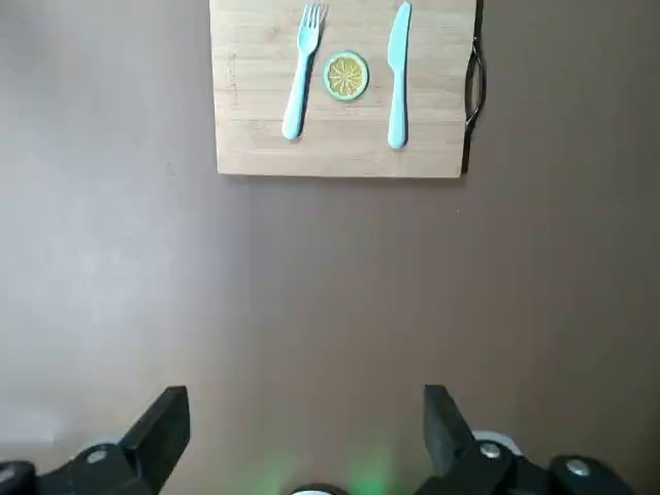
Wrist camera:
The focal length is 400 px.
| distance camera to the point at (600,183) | 0.549 m. |
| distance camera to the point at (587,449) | 0.655 m. |
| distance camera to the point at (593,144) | 0.537 m. |
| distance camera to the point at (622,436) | 0.646 m. |
